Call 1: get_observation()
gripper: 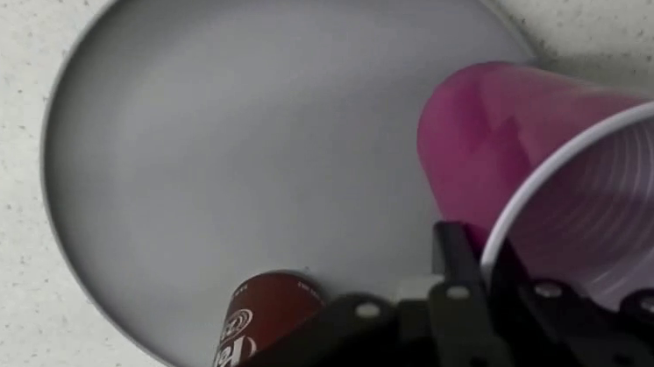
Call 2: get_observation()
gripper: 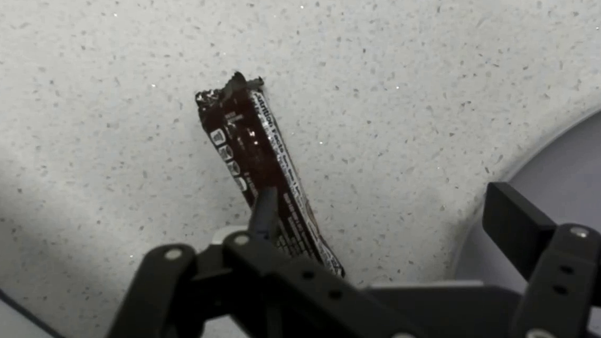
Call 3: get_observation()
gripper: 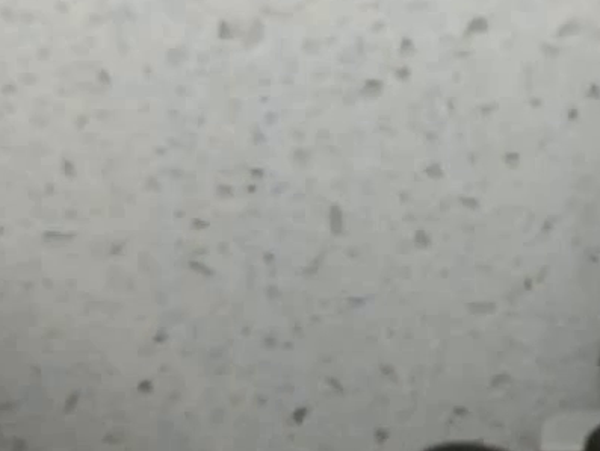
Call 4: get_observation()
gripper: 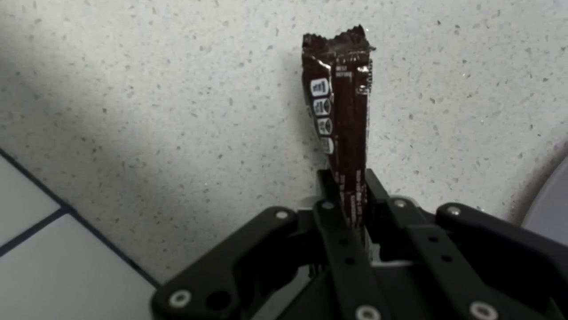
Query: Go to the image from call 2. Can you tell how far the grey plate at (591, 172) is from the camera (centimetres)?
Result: approx. 20.4 cm
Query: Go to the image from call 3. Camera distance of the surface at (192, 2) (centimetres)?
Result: approx. 17.5 cm
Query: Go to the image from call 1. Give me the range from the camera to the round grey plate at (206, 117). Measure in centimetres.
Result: approx. 32.3 cm
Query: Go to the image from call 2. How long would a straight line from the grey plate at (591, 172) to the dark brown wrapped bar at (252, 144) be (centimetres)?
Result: approx. 17.9 cm
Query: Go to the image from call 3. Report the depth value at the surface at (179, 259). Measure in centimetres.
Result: approx. 18.5 cm
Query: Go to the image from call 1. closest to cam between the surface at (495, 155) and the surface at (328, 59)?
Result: the surface at (495, 155)
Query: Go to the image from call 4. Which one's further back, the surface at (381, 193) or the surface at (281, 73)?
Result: the surface at (281, 73)
